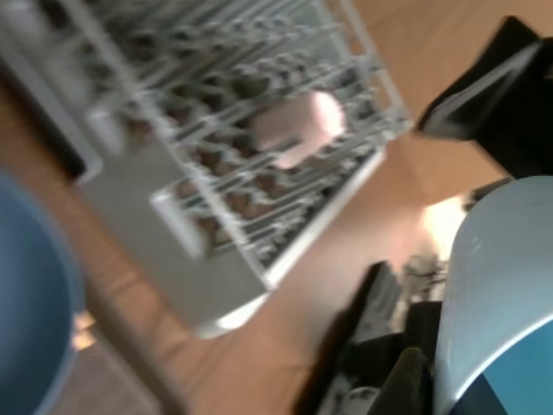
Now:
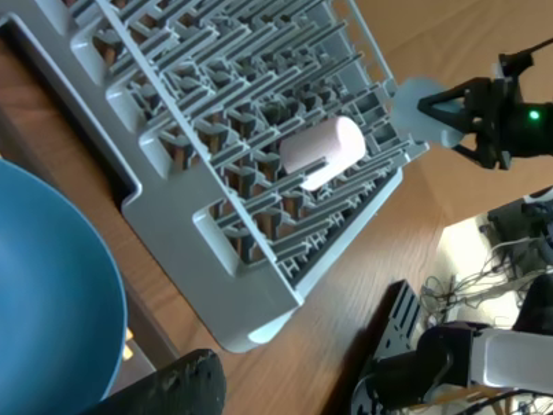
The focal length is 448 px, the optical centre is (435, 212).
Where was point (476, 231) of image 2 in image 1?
[460, 210]
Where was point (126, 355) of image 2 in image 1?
[84, 344]
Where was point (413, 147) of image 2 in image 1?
[395, 125]
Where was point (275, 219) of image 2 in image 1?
[246, 199]
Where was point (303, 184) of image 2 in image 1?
[276, 162]
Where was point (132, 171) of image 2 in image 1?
[80, 146]
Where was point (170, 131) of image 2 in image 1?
[127, 105]
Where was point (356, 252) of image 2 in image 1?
[334, 232]
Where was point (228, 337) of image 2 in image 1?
[196, 324]
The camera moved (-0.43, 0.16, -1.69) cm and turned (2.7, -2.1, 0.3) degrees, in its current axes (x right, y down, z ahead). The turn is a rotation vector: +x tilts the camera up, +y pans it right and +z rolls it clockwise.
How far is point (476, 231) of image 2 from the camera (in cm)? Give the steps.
Same point in image 1: (460, 210)
Lens distortion: small
Corrected for the turn = (460, 210) rotated by (-2.7, 2.1, -0.3) degrees = (477, 231)
Parallax in x = 477 - 476 = 1 px, too small to triangulate
Estimated depth ≈ 375.4 cm
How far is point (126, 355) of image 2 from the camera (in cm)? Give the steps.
Same point in image 1: (84, 344)
Lens distortion: too large to triangulate
Estimated depth ≈ 32.8 cm
